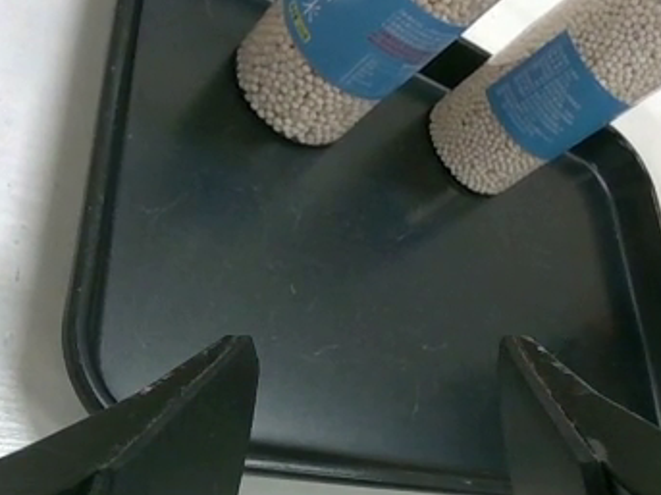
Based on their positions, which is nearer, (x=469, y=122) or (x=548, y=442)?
(x=548, y=442)

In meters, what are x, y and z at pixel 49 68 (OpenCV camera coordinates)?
(-0.097, -0.062, 0.270)

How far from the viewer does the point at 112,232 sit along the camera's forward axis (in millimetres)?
255

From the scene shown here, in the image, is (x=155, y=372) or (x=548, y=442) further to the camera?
(x=155, y=372)

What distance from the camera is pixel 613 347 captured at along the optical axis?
403 mm

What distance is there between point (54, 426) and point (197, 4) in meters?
0.19

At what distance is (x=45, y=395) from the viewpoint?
0.727ft

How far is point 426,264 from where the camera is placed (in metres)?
0.34

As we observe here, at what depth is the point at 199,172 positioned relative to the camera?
0.29 m

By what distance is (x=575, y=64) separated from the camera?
31.8cm

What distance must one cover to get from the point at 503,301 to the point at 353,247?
9.1 cm

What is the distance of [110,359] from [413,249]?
0.15m

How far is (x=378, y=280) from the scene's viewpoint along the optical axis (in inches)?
12.55

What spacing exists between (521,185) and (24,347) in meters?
0.28

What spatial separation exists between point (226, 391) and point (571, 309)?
0.995 ft

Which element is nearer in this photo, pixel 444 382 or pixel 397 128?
pixel 444 382

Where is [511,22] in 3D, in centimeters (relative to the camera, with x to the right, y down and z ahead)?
(12.0, -14.9, 49.2)

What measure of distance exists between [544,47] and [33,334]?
23.6 centimetres

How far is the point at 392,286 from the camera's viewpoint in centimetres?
32.2

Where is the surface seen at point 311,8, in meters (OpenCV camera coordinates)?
(-0.007, -0.087, 0.279)

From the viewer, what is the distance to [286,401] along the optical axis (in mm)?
266

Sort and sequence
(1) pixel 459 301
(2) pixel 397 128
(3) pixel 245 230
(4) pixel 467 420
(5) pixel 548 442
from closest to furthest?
(5) pixel 548 442, (3) pixel 245 230, (4) pixel 467 420, (1) pixel 459 301, (2) pixel 397 128

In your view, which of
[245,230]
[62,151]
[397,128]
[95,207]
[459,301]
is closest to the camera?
[95,207]
